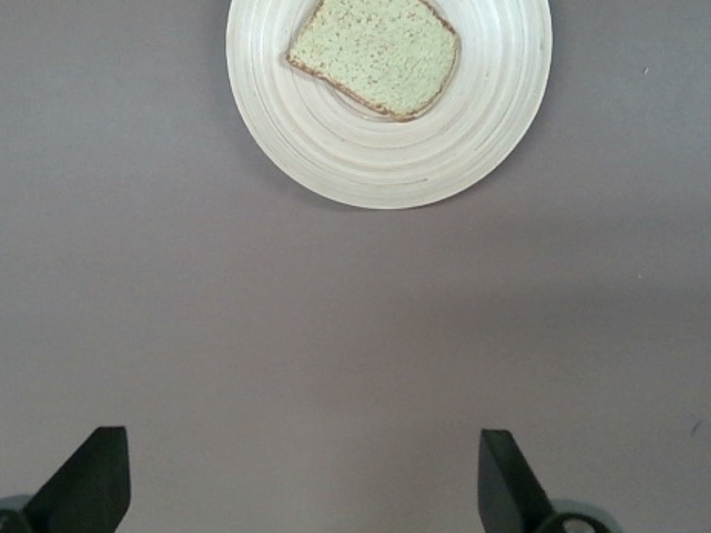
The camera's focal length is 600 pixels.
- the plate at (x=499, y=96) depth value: 22.0 inches
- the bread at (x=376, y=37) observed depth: 21.6 inches
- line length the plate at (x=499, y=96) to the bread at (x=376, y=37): 5.0 inches
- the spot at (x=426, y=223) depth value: 24.1 inches
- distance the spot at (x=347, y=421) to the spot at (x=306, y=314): 5.0 inches
